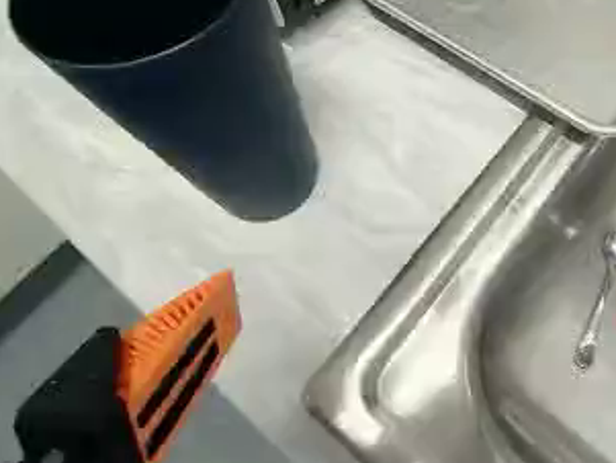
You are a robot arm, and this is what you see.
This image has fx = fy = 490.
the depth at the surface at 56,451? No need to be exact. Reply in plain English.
Seen from the camera, the surface at 56,451 lies at a depth of 0.12 m.
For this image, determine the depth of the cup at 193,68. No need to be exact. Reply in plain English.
The cup at 193,68 sits 0.18 m from the camera.
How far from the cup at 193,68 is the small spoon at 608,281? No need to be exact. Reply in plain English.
The small spoon at 608,281 and the cup at 193,68 sit about 0.45 m from each other.
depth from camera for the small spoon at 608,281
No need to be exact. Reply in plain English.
From the lens, the small spoon at 608,281 is about 0.45 m away.
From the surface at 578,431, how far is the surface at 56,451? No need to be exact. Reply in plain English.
The estimated distance from the surface at 56,451 to the surface at 578,431 is 0.44 m.
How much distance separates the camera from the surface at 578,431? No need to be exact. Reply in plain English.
From the look of it, the surface at 578,431 is 0.43 m from the camera.
